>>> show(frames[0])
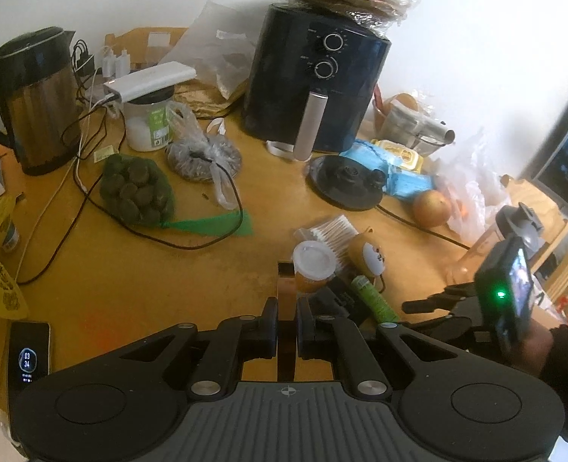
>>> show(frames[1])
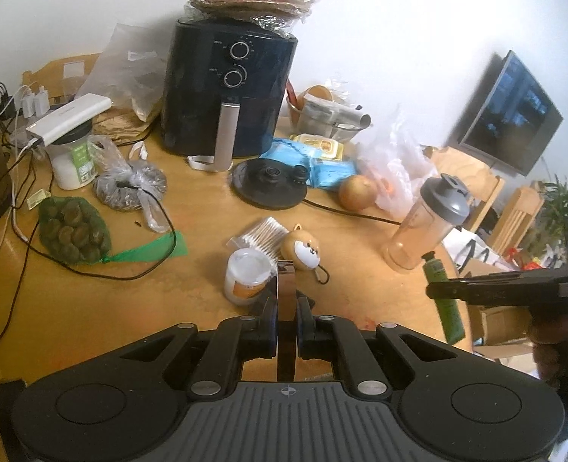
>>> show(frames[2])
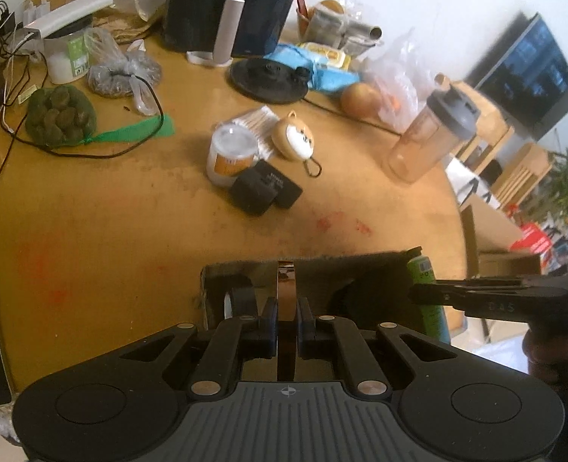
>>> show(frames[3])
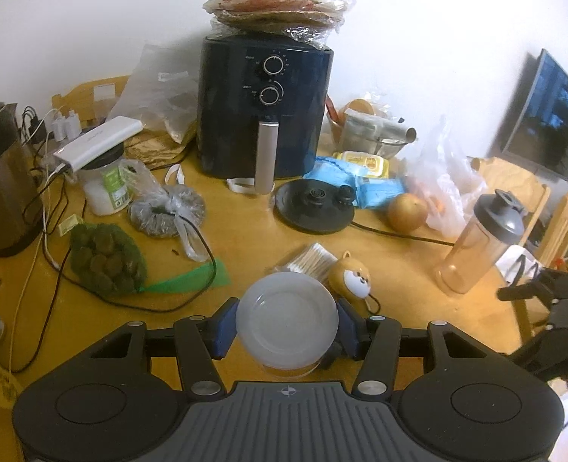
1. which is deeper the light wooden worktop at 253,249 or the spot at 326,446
the light wooden worktop at 253,249
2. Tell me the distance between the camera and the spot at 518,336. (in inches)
Maybe 14.4 inches.
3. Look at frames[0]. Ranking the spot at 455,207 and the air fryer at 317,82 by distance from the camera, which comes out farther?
The spot at 455,207.
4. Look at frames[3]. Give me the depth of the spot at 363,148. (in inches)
I'd estimate 24.6 inches.
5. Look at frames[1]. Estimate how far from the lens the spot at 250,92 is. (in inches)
About 18.8 inches from the camera.
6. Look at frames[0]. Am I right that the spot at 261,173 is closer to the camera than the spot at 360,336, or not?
No
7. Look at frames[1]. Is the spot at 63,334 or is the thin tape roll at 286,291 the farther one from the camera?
The spot at 63,334, I'd say.
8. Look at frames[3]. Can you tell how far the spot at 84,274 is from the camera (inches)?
Its depth is about 12.7 inches.
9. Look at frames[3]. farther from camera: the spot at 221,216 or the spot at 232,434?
I'd go with the spot at 221,216.
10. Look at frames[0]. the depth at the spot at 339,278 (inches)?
I'd estimate 14.1 inches.
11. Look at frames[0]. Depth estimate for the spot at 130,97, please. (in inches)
Maybe 14.4 inches.
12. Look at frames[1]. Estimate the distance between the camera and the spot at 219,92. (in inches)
Looks like 18.1 inches.
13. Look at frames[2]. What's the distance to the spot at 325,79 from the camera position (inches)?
Roughly 19.9 inches.
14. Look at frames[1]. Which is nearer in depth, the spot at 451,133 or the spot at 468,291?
The nearer one is the spot at 468,291.
